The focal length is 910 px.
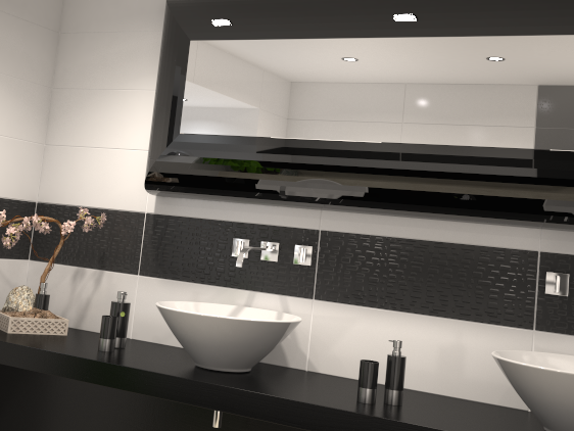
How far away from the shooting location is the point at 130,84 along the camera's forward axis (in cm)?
416

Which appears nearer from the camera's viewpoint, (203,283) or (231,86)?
(231,86)

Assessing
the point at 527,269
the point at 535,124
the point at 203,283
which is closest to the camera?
the point at 535,124

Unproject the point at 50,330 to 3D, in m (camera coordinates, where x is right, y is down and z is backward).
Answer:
(-1.01, 0.49, -3.88)

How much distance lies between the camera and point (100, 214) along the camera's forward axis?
4.17 meters

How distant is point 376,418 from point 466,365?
0.68 m

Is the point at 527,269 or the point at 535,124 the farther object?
the point at 527,269

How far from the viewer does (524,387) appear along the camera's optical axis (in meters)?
2.83

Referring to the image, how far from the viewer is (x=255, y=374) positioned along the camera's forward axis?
343cm

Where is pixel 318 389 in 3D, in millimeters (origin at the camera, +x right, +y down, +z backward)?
(106, 602, -3238)

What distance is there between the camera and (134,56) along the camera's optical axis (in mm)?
4160

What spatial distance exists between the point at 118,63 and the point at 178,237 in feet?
2.93

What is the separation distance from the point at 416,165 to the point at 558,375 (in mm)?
909

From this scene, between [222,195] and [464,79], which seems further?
[222,195]

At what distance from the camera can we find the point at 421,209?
3.37 meters

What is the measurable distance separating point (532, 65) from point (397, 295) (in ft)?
3.32

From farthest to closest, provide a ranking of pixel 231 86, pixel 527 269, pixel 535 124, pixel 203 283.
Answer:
pixel 203 283
pixel 231 86
pixel 527 269
pixel 535 124

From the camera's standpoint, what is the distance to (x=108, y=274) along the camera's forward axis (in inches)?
163

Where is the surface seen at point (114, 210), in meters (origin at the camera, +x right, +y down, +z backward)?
(-0.79, -0.02, -4.14)

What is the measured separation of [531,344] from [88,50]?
2.41m

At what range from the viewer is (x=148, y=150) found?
3859 mm

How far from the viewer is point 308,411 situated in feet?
9.67

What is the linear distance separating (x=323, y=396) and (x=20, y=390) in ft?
5.34
